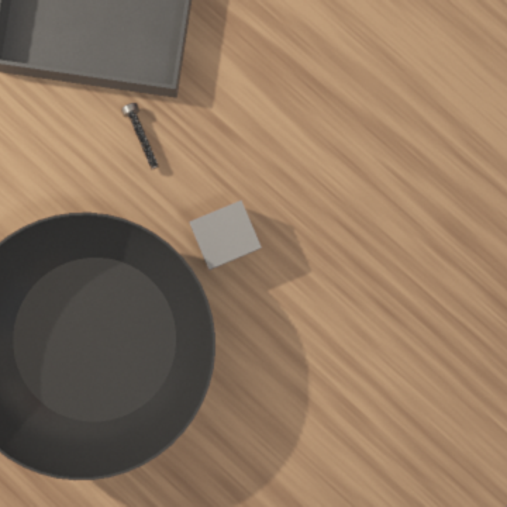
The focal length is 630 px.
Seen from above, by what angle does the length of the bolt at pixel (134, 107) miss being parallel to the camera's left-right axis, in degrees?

67 degrees

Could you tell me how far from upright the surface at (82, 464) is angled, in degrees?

24 degrees

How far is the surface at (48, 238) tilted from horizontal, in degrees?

58 degrees

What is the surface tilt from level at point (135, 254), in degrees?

47 degrees

